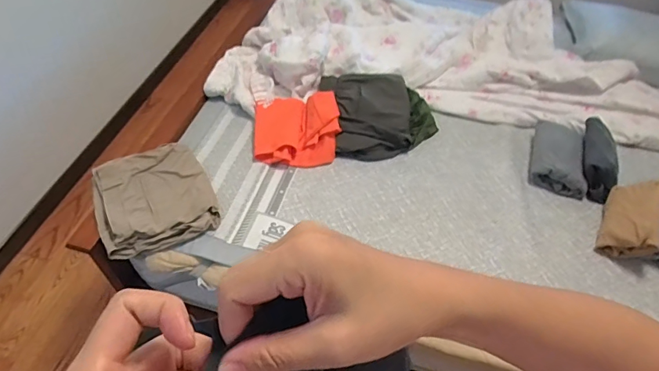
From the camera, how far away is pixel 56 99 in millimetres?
1831

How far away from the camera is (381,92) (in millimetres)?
1311

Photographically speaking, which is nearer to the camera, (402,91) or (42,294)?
(402,91)

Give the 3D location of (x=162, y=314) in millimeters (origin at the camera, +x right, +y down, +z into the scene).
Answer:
(-82, 63, 214)

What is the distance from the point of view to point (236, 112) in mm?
1311

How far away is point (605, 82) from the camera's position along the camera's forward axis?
147.1cm

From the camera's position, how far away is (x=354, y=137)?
1.232 metres

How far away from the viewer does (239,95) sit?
52.00 inches

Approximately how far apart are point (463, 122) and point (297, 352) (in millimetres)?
1286

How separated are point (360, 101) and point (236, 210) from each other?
1.617 ft

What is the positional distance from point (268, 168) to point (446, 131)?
22.44 inches

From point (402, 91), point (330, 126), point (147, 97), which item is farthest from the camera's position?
point (147, 97)

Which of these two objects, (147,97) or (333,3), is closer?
(333,3)

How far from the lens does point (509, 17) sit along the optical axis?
159.0 cm

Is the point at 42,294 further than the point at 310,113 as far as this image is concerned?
Yes

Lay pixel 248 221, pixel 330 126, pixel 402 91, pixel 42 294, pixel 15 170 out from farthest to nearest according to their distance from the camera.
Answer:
pixel 15 170, pixel 42 294, pixel 402 91, pixel 330 126, pixel 248 221

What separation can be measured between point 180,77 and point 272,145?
131.1 cm

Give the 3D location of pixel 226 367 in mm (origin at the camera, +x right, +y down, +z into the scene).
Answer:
(-51, 91, 217)

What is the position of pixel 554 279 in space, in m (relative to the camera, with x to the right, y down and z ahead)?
(0.540, 0.226, 1.045)

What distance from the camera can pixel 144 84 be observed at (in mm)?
2184

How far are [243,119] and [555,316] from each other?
113.9 cm

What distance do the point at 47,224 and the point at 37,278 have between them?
23.6 centimetres

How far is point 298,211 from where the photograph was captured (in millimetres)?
1102
